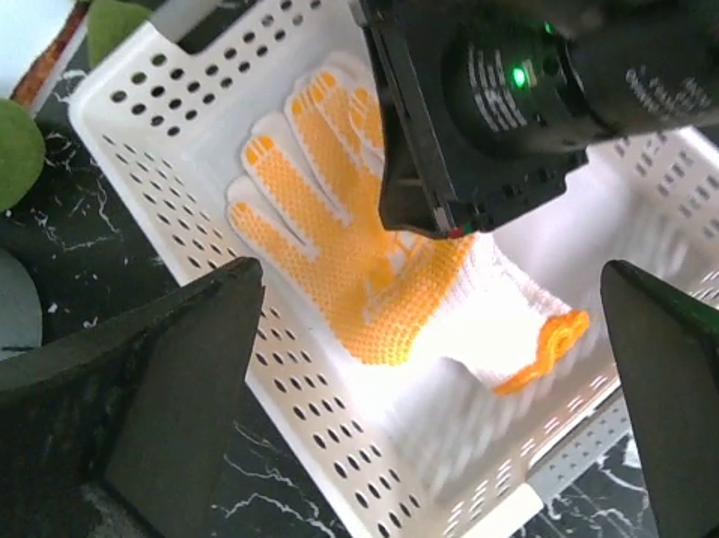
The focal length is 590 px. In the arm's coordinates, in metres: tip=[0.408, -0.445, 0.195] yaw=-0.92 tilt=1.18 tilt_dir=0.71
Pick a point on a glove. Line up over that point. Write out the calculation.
Glove: at (403, 296)
Spot straight below the gripper: (481, 327)
Gap right in the image: about -0.038 m
Gap up in the image: about 0.016 m
Image right, in the arm's axes = (cos(yaw), sin(yaw)) = (cos(-0.92), sin(-0.92)) = (0.606, -0.796)
Image up, in the arm's axes = (-sin(yaw), cos(yaw)) = (0.796, 0.606)
Move = gap right * image right + gap up * image up = -0.038 * (0.606, -0.796) + 0.016 * (0.796, 0.606) = (-0.010, 0.040) m
Goal = tip + move = (0.408, -0.445) + (-0.010, 0.040) = (0.398, -0.405) m
Length of the move = sqrt((-0.010)^2 + 0.040^2) = 0.041 m
Already lined up (within 0.02 m)? 0.041 >= 0.02, so no
